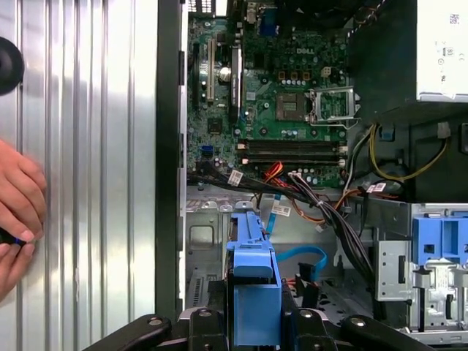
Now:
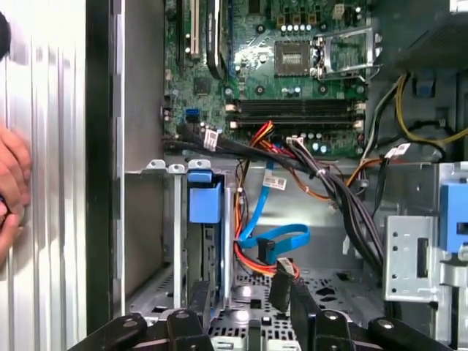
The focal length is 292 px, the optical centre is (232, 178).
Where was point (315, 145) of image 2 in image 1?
[308, 177]
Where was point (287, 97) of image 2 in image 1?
[286, 138]
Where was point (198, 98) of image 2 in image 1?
[211, 136]
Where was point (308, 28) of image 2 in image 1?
[303, 83]
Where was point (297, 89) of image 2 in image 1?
[295, 132]
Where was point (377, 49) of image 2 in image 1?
[356, 105]
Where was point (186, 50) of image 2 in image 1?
[202, 94]
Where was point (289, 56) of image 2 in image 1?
[288, 105]
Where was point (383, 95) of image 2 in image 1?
[359, 139]
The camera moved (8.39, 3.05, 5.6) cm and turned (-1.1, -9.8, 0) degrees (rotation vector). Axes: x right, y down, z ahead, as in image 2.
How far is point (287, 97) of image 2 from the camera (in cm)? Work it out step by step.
In image 1: (286, 138)
Lens distortion: small
Corrected for the turn = (286, 138) rotated by (1.1, 9.8, 0) degrees = (340, 130)
Disparity in x = 340 - 287 = 53 px
Pixels from centre = 340 - 232 = 108 px
Depth = (focal length * move right - pixels from centre * move ahead) / disparity = (292 * 8.39 - 108 * 5.6) / 53 = (2449.88 - 604.8) / 53 = 1845.08 / 53 = 34.8 cm
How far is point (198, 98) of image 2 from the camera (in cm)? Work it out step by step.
In image 1: (211, 136)
Lens distortion: small
Corrected for the turn = (211, 136) rotated by (1.1, 9.8, 0) degrees = (261, 130)
Disparity in x = 261 - 198 = 63 px
Pixels from centre = 261 - 232 = 29 px
Depth = (focal length * move right - pixels from centre * move ahead) / disparity = (292 * 8.39 - 29 * 5.6) / 63 = (2449.88 - 162.4) / 63 = 2287.48 / 63 = 36.3 cm
